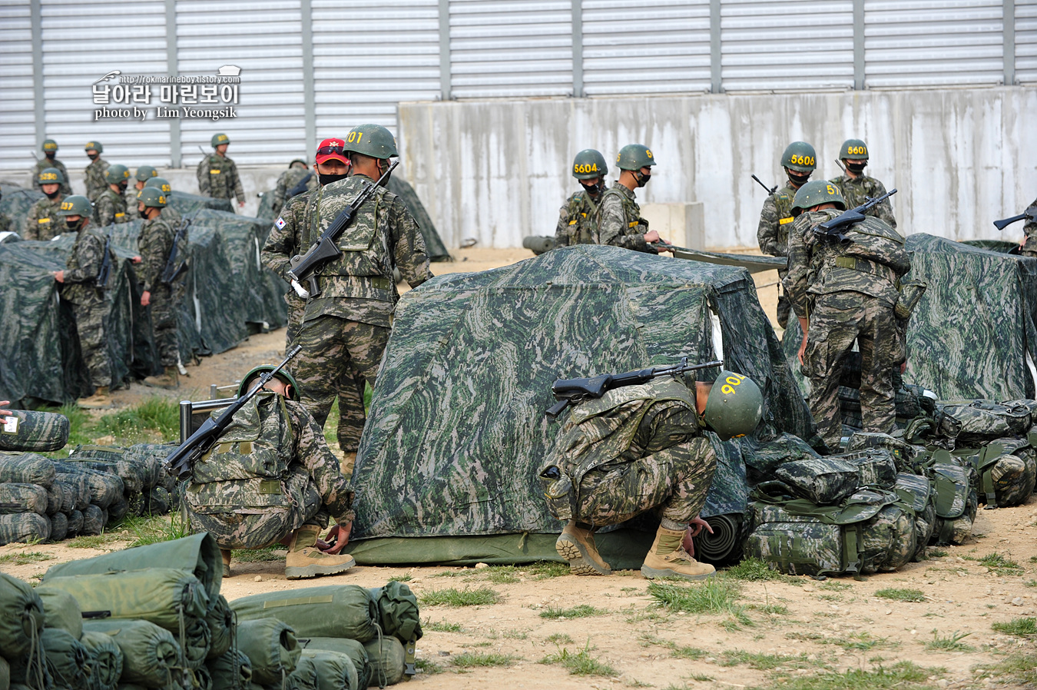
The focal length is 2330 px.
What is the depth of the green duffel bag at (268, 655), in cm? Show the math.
Opposite edges: (269, 617), (268, 684)
True span ~ 20.1 cm
Span in the image = sqrt((269 - 268)**2 + (684 - 617)**2) = 67 px
Depth = focal length * true span / span in the image = 2330 * 20.1 / 67 = 699.0 cm
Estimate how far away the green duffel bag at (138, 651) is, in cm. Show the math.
Opposite edges: (84, 630), (169, 631)
True span ~ 22.2 cm
Span in the image = sqrt((169 - 84)**2 + (631 - 630)**2) = 85 px
Depth = focal length * true span / span in the image = 2330 * 22.2 / 85 = 608.5 cm
